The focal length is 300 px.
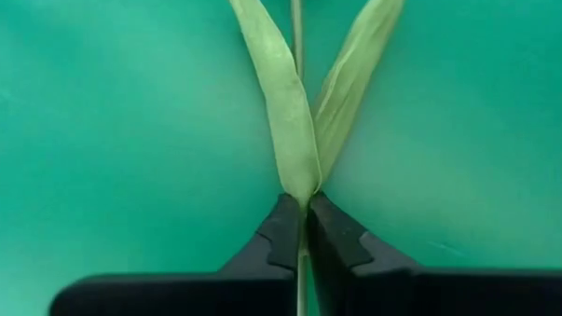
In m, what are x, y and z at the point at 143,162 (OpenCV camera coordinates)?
(-0.052, 0.002, 0.113)

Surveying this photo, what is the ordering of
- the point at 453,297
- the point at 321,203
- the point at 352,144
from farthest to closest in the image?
the point at 352,144, the point at 321,203, the point at 453,297

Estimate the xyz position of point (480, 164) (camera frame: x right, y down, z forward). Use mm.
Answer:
(70, 2, 107)

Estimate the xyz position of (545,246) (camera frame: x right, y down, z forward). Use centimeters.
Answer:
(8.9, 3.0, 10.2)

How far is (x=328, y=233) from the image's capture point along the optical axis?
74 millimetres

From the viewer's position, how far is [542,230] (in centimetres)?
10.3

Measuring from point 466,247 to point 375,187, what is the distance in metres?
0.036

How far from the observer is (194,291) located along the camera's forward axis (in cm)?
3.4

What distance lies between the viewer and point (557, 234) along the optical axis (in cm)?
10.3

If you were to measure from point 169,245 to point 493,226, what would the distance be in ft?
0.373

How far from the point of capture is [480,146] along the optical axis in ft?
0.351

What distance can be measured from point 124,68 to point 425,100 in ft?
0.382

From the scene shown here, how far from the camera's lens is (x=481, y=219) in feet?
0.343

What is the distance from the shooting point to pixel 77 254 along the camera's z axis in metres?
0.111

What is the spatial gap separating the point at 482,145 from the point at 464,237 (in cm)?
3.3

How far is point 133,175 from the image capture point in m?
0.113

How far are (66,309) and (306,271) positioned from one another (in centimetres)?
8.2

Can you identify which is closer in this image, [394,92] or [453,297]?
[453,297]

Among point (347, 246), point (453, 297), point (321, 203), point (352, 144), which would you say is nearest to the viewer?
point (453, 297)

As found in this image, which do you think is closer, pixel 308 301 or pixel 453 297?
pixel 453 297

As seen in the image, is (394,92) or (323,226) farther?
(394,92)

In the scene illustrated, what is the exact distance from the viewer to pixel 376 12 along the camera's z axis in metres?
0.109

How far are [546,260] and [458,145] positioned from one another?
0.153ft
